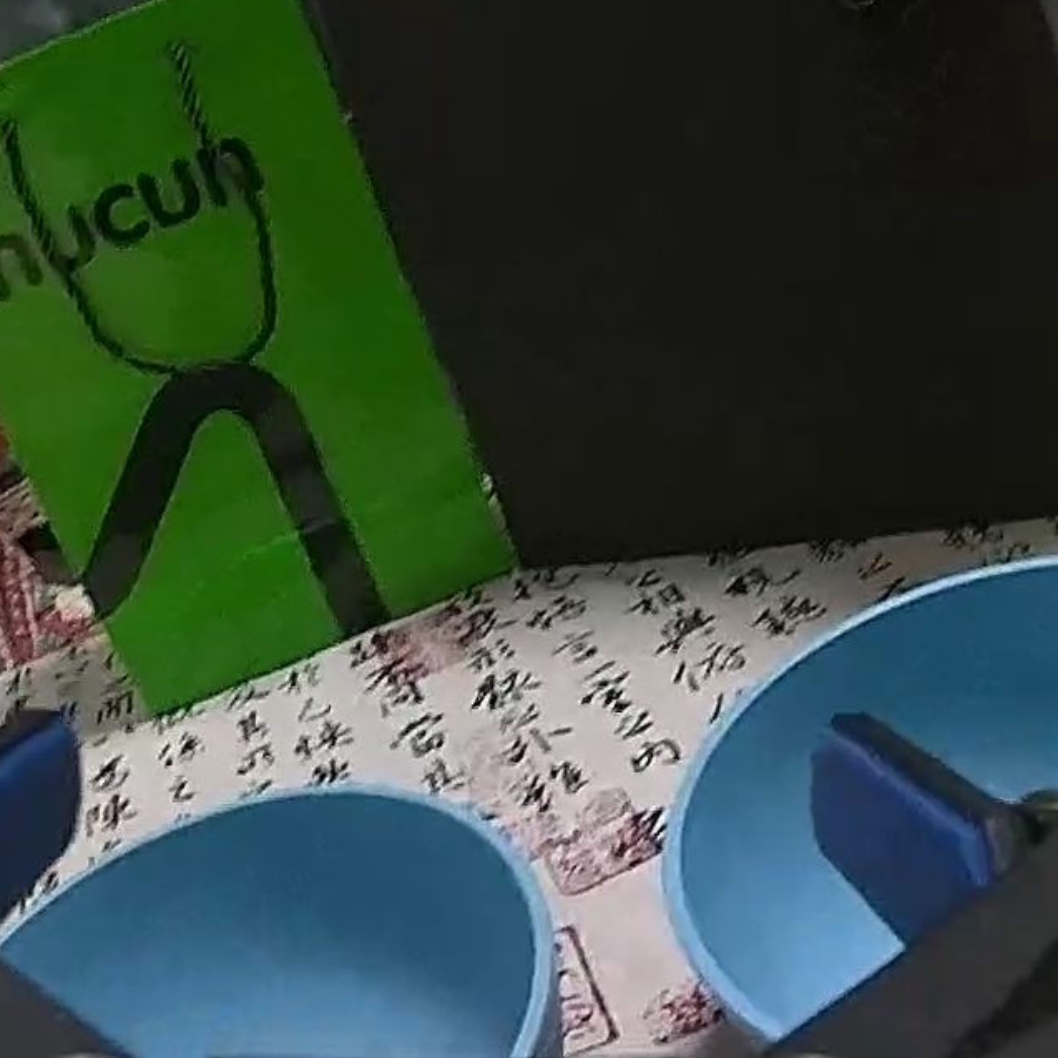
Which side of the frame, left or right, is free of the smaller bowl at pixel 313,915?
Right.

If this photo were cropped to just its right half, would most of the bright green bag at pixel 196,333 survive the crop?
No.

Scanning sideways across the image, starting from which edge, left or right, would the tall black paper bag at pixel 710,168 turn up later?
Left.

